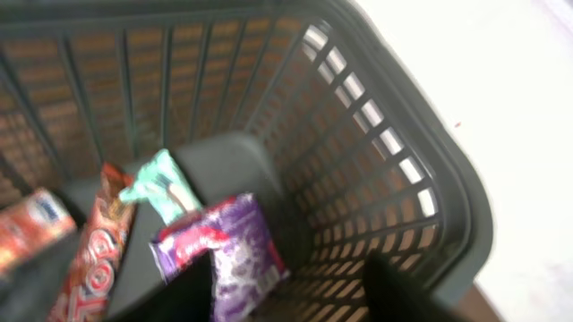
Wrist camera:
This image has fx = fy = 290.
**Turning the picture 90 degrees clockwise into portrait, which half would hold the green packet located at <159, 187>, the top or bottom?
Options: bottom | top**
top

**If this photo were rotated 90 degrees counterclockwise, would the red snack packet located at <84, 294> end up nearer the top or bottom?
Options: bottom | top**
bottom

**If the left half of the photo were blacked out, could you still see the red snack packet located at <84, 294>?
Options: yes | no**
no

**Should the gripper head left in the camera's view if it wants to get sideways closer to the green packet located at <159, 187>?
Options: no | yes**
yes

